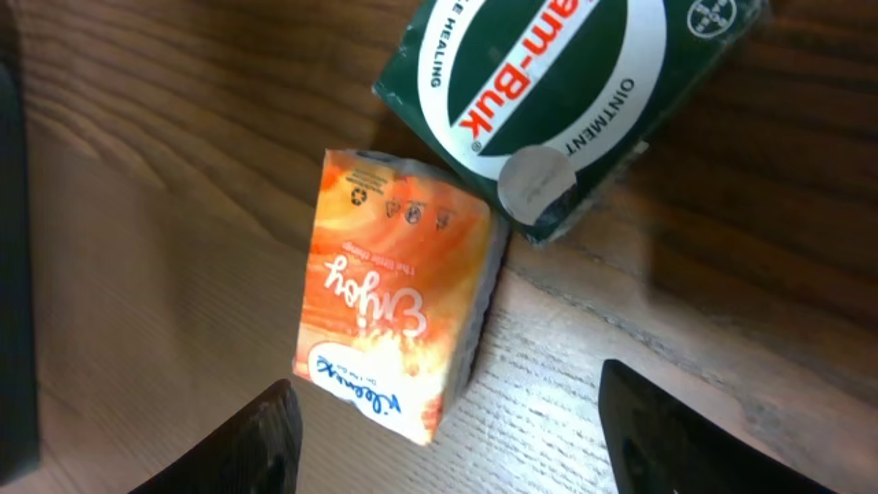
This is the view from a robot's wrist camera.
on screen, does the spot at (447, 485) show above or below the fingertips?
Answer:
Below
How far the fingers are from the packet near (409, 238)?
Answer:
Roughly 0.04 metres
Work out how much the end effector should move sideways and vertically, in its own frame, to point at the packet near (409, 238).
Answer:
Left 0.01 metres, up 0.03 metres
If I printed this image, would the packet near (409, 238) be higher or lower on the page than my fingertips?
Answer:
Higher
